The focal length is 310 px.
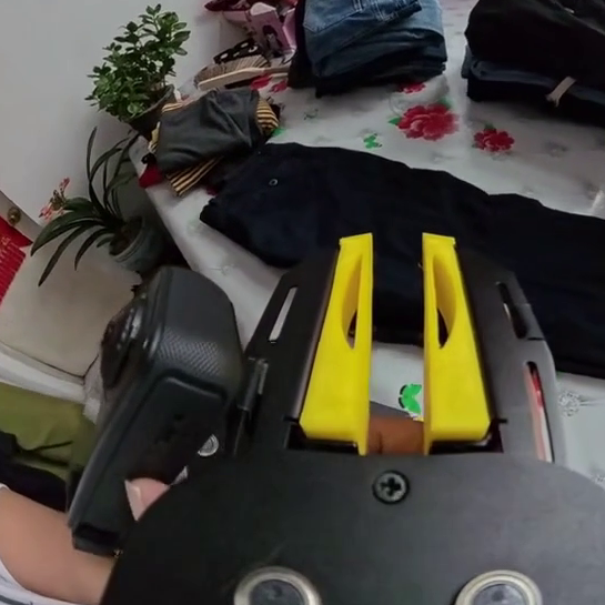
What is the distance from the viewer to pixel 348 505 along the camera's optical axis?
48 mm

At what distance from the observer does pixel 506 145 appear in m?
0.41

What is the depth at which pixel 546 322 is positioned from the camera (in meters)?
0.28

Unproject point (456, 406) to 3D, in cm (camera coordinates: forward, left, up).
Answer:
(6.2, -3.2, -2.4)

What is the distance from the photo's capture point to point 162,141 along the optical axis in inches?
24.90

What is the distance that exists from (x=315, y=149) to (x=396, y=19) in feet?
1.08

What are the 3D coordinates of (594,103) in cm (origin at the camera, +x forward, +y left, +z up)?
(30.7, -50.3, 34.0)

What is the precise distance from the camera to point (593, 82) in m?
0.27

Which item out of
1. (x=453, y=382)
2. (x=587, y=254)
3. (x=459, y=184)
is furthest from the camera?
(x=459, y=184)

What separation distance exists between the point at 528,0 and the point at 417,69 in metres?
0.33

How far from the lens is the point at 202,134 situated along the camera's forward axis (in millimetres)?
621

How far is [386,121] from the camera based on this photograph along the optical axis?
55.4cm

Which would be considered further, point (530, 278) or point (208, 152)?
point (208, 152)

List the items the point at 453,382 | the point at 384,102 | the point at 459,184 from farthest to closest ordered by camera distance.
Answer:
the point at 384,102, the point at 459,184, the point at 453,382

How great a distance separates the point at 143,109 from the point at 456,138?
2.881ft

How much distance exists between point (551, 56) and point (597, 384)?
1.663 feet

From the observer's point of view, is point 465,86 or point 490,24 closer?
point 490,24

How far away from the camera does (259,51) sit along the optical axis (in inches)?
34.96

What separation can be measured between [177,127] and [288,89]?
0.35 metres

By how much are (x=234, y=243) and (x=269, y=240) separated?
0.317 ft

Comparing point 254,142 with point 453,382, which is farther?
point 254,142

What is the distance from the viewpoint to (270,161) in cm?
59.2

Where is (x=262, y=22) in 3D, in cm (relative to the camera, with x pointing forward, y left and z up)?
(81.7, 20.2, 94.1)
